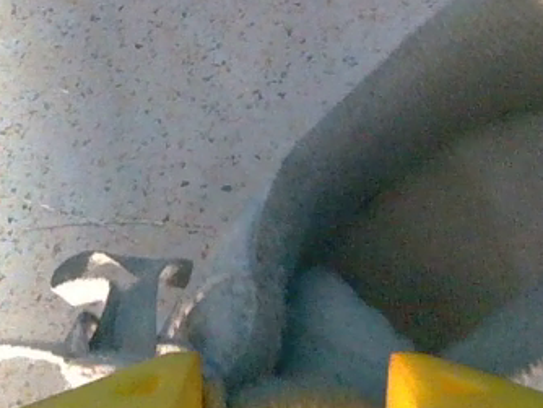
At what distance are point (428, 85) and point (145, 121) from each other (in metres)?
0.167

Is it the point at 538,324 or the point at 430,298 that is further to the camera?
the point at 430,298

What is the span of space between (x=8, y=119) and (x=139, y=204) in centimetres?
9.2

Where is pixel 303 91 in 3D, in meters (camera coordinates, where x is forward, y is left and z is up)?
(0.253, -0.013, 0.045)

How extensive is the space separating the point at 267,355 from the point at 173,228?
5.80 inches

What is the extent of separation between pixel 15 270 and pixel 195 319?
0.600 ft

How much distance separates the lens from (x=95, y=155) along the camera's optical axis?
10.88 inches

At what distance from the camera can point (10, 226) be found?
27.7 centimetres

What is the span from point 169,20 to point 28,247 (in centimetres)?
11.9

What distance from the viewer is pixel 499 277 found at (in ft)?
0.655

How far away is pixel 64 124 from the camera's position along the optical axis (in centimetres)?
28.9

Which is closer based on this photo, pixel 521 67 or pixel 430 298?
pixel 521 67

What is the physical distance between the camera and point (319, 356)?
115 mm

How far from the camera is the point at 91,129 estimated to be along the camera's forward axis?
28.2 cm

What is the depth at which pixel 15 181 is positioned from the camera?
0.938 feet

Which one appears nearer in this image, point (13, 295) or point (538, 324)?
point (538, 324)

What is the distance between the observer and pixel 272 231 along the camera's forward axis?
0.124m

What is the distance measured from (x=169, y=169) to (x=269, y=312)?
0.515 feet

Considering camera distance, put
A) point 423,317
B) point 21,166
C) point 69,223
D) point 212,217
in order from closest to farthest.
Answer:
point 423,317 < point 212,217 < point 69,223 < point 21,166

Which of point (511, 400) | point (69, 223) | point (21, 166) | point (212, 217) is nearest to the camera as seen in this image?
point (511, 400)

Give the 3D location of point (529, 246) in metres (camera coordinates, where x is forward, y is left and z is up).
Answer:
(0.200, -0.081, -0.013)

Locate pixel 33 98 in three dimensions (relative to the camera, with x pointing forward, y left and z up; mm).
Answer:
(302, 113, 50)

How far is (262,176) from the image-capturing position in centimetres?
24.5
